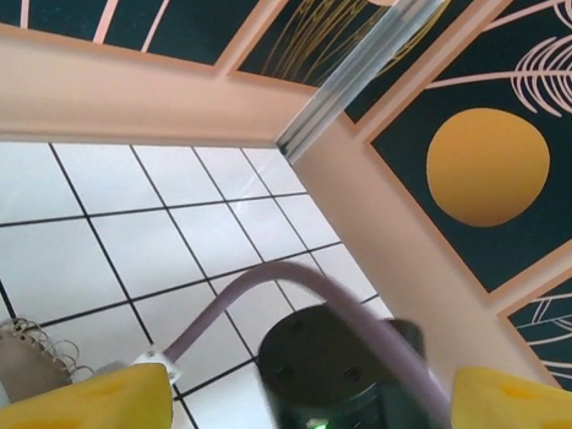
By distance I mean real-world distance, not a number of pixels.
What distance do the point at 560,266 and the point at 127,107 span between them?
616 millimetres

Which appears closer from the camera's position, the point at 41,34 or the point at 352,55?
the point at 41,34

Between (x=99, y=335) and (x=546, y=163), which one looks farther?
(x=546, y=163)

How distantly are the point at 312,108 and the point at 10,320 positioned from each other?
596 millimetres

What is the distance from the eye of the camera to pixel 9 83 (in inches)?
18.39

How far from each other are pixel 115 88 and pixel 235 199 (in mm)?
208

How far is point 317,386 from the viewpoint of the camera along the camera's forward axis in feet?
0.614

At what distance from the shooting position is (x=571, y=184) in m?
0.648

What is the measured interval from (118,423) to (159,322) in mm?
412

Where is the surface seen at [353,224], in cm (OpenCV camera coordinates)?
(11.9, 1.8, 85.4)

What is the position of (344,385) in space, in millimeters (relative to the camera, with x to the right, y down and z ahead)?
(23, 65, 185)

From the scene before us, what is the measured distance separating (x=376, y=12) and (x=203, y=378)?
576 millimetres

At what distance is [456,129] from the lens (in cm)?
73.4

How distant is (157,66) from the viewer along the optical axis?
1.847ft

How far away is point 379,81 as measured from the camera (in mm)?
801

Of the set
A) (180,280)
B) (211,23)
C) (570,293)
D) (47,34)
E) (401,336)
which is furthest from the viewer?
(570,293)

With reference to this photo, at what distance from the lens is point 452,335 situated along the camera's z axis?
0.767 m

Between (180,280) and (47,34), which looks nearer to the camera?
(47,34)

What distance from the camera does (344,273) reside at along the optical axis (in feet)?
2.357

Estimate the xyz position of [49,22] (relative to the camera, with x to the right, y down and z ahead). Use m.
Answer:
(-0.213, -0.173, 0.441)

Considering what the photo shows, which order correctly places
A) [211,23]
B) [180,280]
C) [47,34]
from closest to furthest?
1. [47,34]
2. [180,280]
3. [211,23]

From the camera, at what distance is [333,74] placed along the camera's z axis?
80.4 cm

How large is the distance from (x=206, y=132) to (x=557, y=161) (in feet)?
1.637
